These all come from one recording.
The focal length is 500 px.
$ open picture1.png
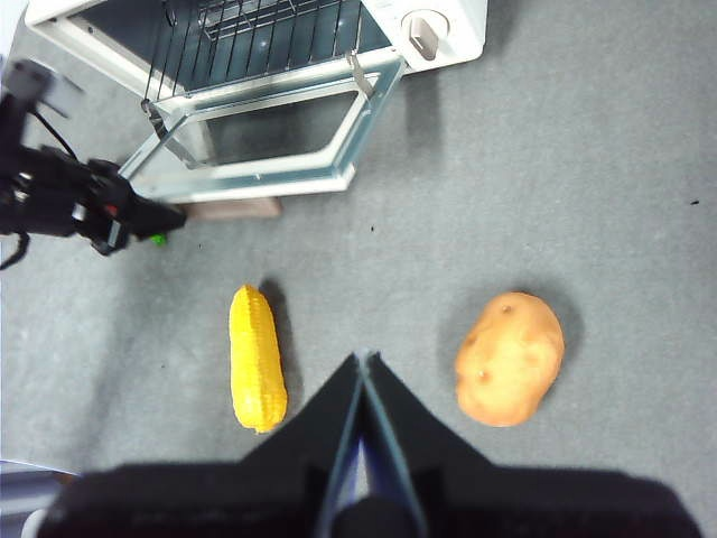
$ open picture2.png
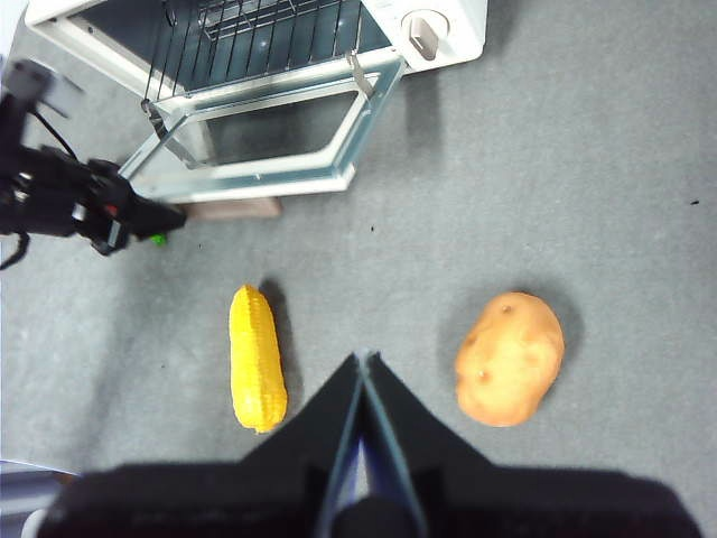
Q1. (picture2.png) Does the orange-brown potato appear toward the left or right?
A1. Right

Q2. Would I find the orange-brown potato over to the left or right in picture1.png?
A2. Right

